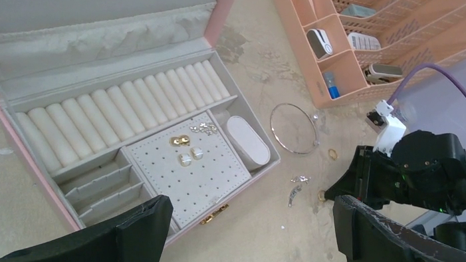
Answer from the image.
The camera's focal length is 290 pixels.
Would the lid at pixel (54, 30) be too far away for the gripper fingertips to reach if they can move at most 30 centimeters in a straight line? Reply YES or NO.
NO.
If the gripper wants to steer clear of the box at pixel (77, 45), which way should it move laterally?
right
